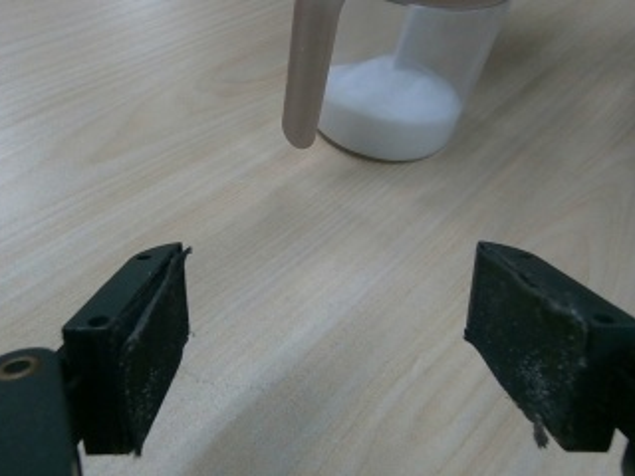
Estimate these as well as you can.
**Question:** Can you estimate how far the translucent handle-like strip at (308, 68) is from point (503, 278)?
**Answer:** 10.6 centimetres.

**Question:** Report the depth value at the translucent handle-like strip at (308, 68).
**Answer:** 15.7 centimetres.

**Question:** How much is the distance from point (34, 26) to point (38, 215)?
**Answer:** 16.5 centimetres.

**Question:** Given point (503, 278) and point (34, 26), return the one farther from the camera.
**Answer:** Point (34, 26).

